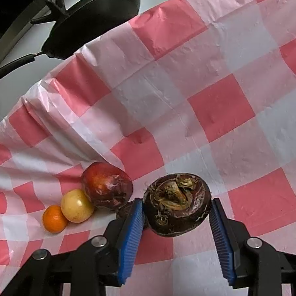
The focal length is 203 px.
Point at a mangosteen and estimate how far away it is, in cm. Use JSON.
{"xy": [177, 204], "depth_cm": 10.7}
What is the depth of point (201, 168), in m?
0.207
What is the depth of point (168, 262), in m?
0.154
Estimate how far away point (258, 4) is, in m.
0.139
